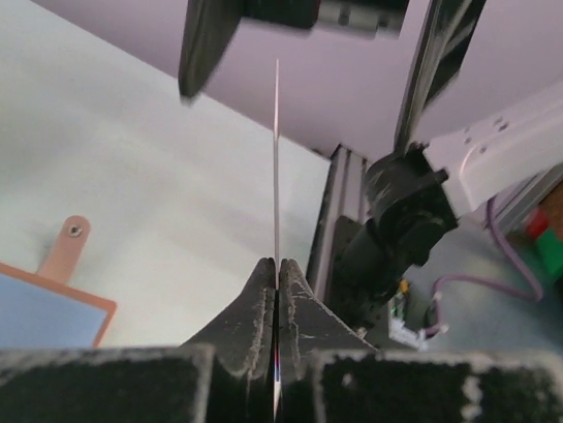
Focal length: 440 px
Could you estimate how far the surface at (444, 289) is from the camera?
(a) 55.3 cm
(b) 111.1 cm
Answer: a
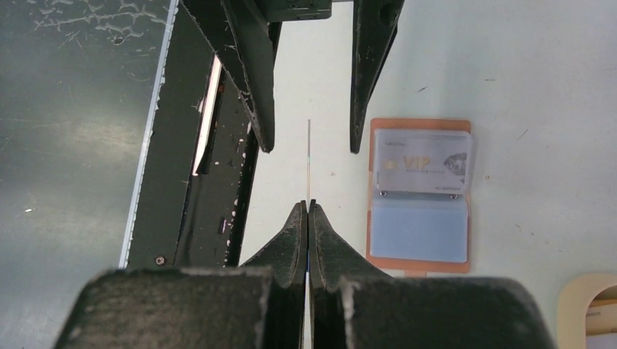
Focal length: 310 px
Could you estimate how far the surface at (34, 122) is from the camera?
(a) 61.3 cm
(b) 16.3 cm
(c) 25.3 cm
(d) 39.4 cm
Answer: d
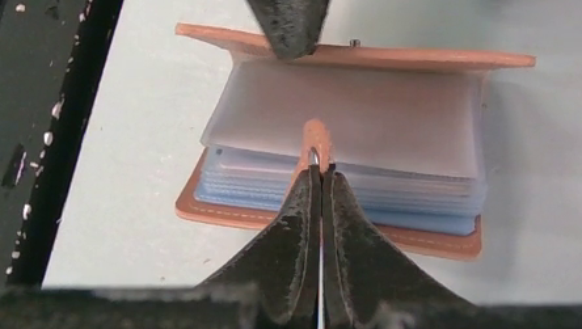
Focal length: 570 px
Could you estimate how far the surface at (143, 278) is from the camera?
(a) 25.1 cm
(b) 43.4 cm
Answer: a
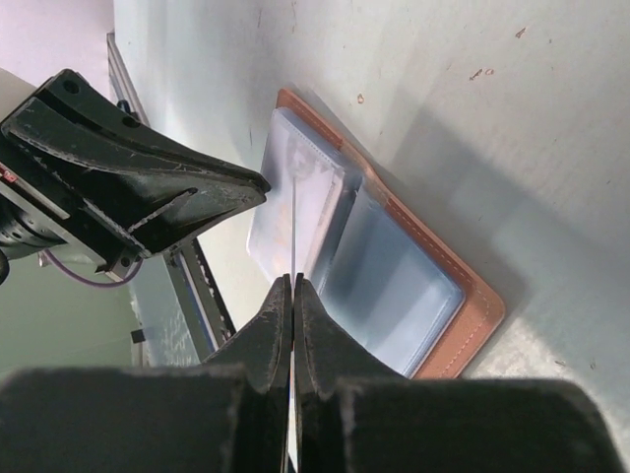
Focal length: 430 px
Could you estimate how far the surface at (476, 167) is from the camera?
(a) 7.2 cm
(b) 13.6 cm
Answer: b
